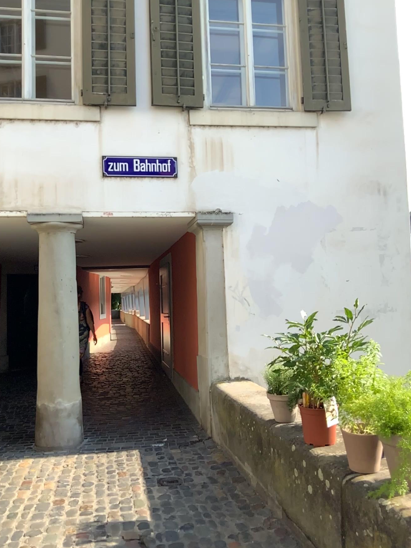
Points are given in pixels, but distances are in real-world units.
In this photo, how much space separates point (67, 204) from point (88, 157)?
515 millimetres

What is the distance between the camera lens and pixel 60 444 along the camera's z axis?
4650 millimetres

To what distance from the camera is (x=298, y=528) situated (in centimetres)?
289

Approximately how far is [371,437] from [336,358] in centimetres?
43

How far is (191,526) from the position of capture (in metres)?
3.12

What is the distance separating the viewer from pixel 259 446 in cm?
353

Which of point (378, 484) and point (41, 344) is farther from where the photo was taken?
point (41, 344)

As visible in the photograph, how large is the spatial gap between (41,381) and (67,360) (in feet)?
1.05

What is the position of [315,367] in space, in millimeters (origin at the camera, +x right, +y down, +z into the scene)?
(624, 534, 2843)

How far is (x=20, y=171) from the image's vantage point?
15.6 feet

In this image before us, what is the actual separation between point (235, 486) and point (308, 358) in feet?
4.57

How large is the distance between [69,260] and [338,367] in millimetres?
3118

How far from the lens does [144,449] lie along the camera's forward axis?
459 cm

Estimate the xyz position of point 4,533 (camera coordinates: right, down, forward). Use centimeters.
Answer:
(-123, 159, 305)

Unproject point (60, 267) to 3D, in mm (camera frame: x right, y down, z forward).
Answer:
(-1403, -65, 4801)

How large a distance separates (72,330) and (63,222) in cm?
105

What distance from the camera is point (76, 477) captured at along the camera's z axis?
12.9 feet

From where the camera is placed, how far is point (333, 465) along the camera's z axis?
250 centimetres

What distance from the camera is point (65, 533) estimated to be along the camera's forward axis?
3.04 m
